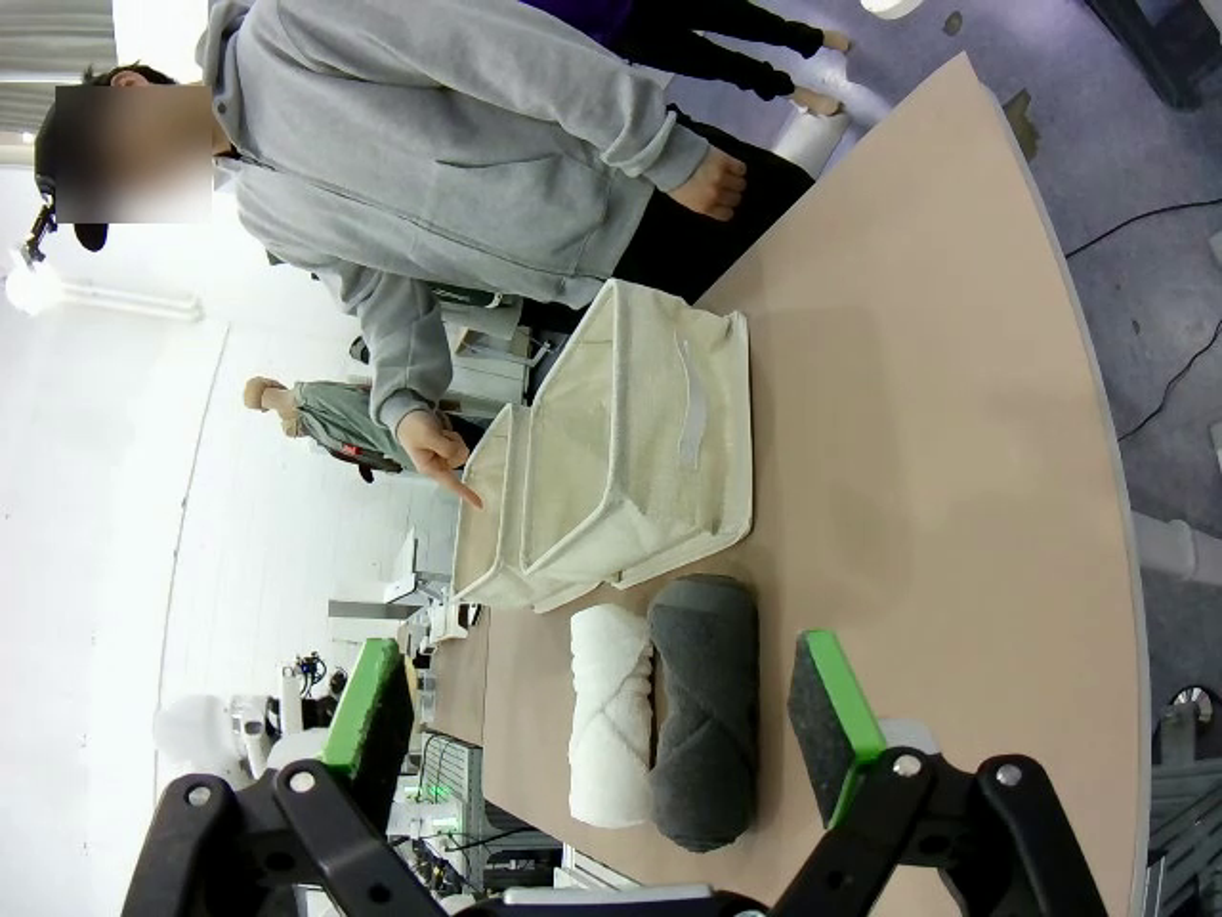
Operator: Tell me how wide the white towel is.
A: 0.123m
B: 0.203m
C: 0.334m
D: 0.075m
Robot: D: 0.075m
